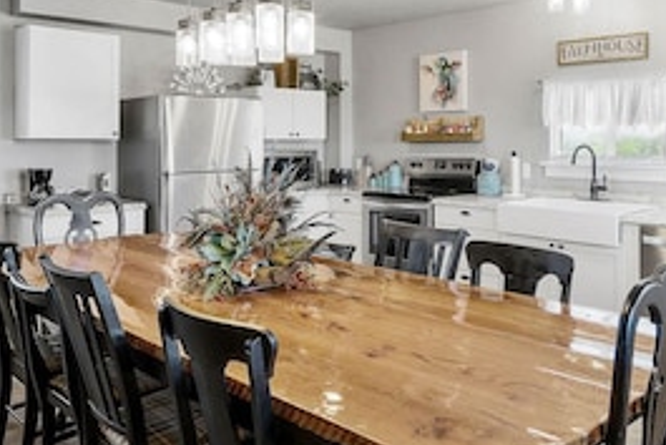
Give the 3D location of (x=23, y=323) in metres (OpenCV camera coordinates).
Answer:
(-1.08, 0.33, 2.59)

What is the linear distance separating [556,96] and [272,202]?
3.12 meters

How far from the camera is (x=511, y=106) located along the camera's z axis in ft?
16.9

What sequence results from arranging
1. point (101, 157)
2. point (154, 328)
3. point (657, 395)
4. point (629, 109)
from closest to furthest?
point (657, 395), point (154, 328), point (629, 109), point (101, 157)

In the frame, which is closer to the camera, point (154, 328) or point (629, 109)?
point (154, 328)

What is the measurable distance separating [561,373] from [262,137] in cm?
431

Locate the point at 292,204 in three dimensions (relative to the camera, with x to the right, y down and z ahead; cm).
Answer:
(-14, -8, 252)

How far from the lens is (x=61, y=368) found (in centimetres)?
280

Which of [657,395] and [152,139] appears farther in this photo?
[152,139]

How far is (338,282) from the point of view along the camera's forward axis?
2614 mm

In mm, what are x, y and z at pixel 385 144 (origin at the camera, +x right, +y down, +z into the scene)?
(510, -760, 6239)

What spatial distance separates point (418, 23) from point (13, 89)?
10.5 feet

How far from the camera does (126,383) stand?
194 centimetres

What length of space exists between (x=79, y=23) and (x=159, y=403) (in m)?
3.52

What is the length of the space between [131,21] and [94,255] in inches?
97.9

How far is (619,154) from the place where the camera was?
178 inches

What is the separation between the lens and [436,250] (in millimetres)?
2805

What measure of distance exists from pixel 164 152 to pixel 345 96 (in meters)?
2.24

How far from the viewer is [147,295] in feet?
8.10

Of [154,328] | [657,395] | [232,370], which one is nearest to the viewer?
[657,395]

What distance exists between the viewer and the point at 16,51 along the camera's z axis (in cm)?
469

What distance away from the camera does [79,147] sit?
507 centimetres
